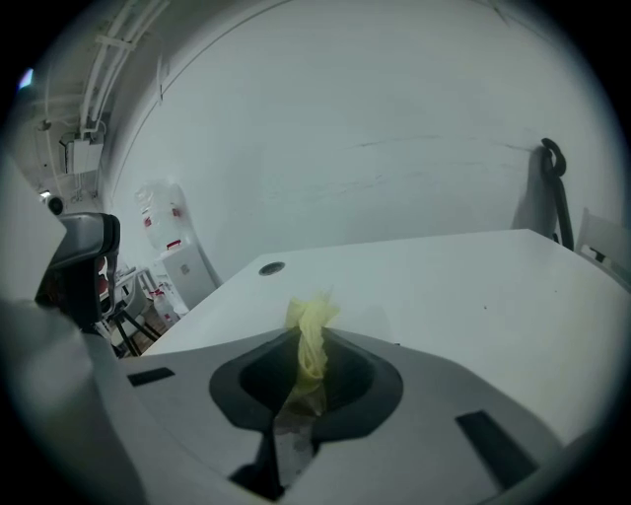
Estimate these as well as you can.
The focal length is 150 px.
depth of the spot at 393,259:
27.3 cm
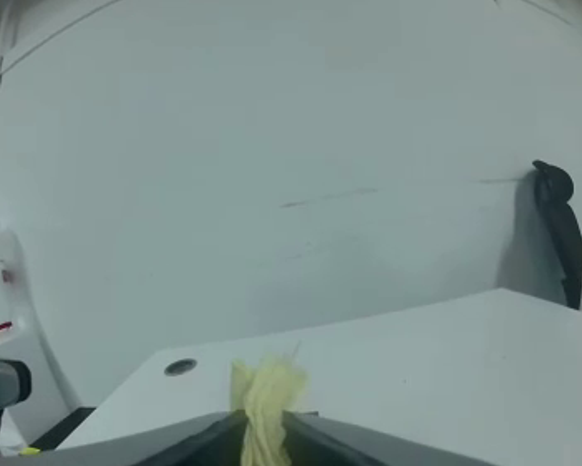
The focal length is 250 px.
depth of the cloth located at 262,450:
8.1 cm
